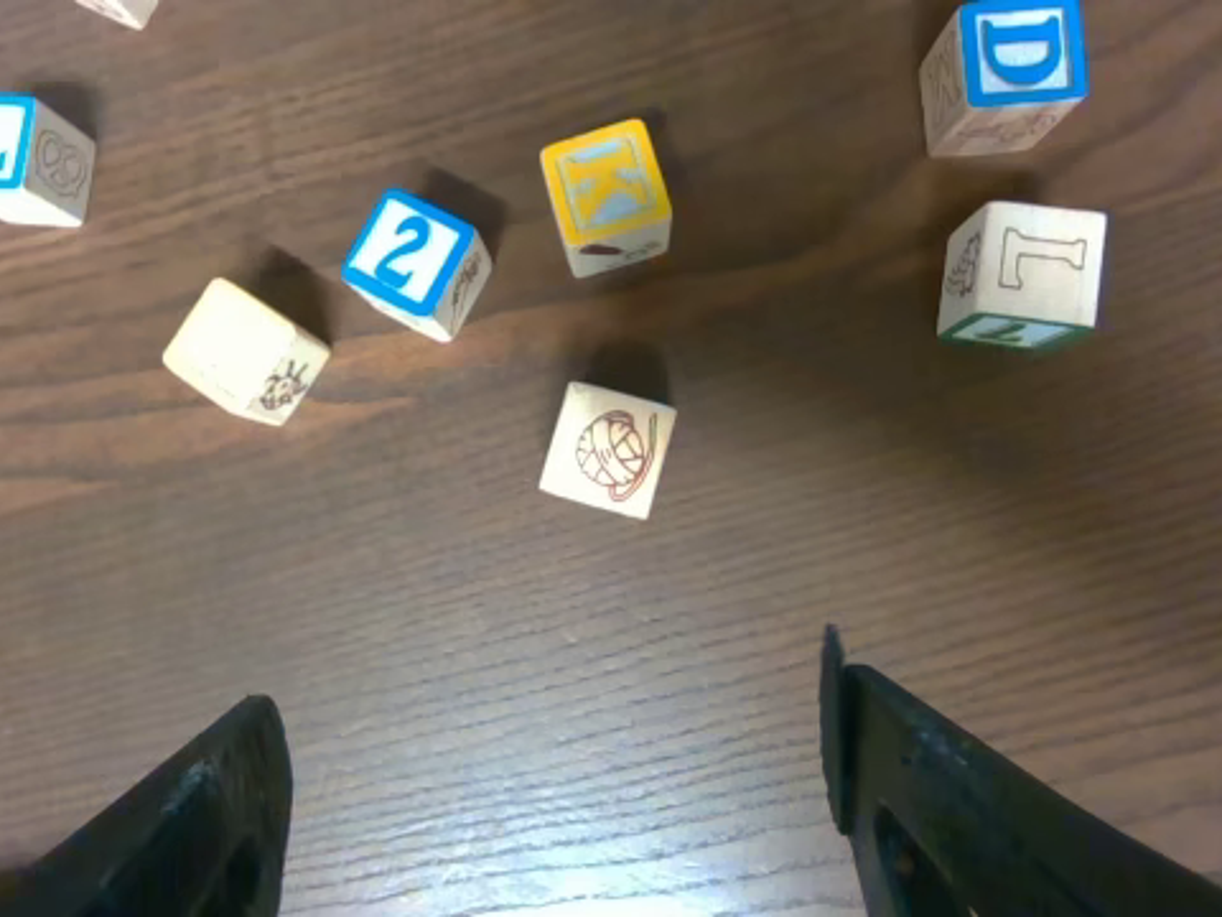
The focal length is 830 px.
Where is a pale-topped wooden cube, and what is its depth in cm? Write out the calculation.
Position in the image: (609, 444)
Edges: (592, 506), (623, 396)
Span in pixels = sqrt((623 - 592)^2 + (506 - 396)^2) = 114 px
Physical span: about 3.0 cm
Depth = focal length * physical span / span in pixels = 830 * 3.0 / 114 = 21.8 cm
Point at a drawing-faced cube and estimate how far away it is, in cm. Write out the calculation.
Position in the image: (16, 156)
Edges: (7, 220), (23, 96)
Span in pixels = sqrt((23 - 7)^2 + (220 - 96)^2) = 125 px
Physical span: about 3.9 cm
Depth = focal length * physical span / span in pixels = 830 * 3.9 / 125 = 25.9 cm
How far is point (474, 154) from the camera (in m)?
0.264
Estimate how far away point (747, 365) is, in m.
0.249
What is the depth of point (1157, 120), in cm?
24.5
